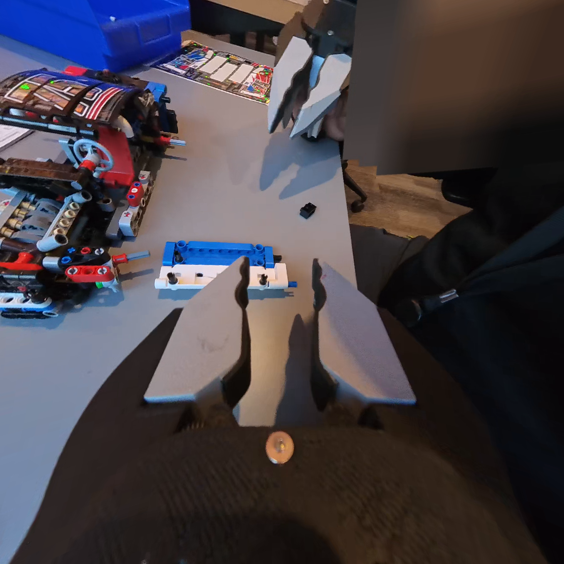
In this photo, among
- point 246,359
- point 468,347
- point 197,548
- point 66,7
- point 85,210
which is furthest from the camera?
point 66,7

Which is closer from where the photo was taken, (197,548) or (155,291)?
(197,548)

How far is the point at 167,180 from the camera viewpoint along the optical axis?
0.798 feet

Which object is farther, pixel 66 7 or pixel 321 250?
pixel 66 7

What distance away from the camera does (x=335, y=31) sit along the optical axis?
229mm

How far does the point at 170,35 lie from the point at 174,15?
2.7 centimetres

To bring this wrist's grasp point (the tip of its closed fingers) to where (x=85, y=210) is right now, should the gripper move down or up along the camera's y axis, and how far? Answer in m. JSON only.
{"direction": "up", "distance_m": 0.038}

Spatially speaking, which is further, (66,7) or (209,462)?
(66,7)

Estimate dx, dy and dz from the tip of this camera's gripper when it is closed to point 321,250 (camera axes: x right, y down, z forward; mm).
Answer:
(39, -16, 82)

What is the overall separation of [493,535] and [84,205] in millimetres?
246

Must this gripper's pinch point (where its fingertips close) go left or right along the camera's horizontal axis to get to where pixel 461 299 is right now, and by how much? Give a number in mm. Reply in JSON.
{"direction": "right", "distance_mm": 159}

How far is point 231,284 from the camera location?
0.107 metres

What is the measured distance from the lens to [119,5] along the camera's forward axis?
41.3 cm

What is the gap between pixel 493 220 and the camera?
0.213m

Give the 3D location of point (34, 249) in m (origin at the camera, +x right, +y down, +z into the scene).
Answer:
(-0.153, -0.020, 0.146)

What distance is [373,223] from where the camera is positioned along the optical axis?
1.342 meters

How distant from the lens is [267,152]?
1.007ft

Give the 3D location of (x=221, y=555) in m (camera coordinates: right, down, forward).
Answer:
(-0.010, 0.043, 0.037)

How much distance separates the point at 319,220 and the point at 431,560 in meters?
0.246

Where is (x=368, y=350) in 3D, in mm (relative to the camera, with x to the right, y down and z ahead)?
(28, 22, 76)

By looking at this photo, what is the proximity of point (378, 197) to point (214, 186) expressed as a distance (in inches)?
57.84

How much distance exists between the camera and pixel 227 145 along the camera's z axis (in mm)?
297

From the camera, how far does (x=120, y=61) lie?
1.077ft

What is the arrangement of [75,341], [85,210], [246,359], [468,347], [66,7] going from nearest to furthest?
1. [246,359]
2. [75,341]
3. [85,210]
4. [468,347]
5. [66,7]

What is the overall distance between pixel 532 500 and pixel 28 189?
410 millimetres

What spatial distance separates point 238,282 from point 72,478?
7.6cm

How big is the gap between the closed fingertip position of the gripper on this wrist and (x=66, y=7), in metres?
0.412
